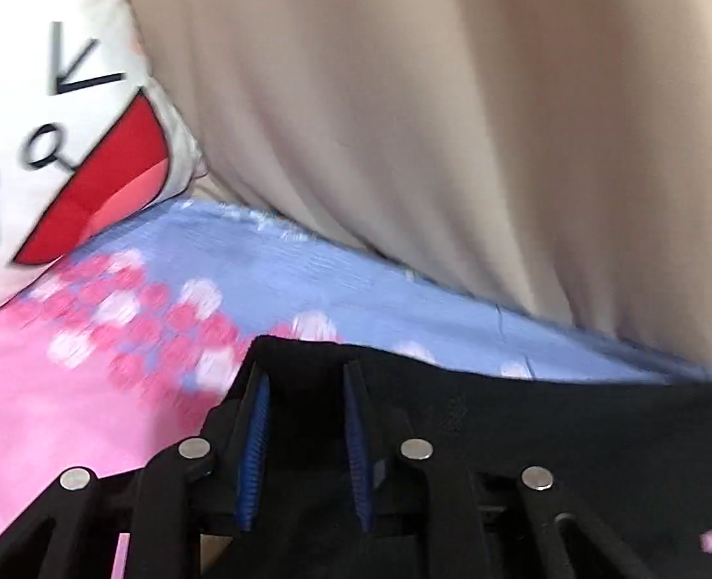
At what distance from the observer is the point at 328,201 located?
0.39 metres

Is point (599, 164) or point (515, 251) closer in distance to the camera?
point (599, 164)

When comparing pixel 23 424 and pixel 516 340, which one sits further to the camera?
pixel 516 340

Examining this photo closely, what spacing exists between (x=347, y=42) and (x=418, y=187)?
0.14m

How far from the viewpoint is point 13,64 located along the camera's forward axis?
178mm

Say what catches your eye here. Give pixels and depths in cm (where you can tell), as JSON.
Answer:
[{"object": "white cartoon-face pillow", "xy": [3, 150], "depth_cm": 20.0}, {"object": "black pants", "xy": [601, 443]}, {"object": "bedsheet", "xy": [3, 431], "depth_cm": 19.6}, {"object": "beige curtain", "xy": [472, 73], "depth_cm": 24.4}]

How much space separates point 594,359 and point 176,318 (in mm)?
442

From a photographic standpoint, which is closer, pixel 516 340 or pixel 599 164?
pixel 599 164

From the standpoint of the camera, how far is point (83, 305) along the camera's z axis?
0.30 m

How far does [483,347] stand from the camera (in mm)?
379

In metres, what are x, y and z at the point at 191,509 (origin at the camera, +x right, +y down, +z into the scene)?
(-0.029, 0.042, 0.062)

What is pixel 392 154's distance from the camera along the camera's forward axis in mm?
318

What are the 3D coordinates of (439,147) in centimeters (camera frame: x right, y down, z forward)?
(6.8, -11.1, 29.8)

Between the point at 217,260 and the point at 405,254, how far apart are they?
19.3cm

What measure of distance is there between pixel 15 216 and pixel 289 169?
26.1cm

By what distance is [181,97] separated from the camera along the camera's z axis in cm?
33.9

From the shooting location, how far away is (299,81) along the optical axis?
0.947 ft

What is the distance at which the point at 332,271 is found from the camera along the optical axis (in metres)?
0.41
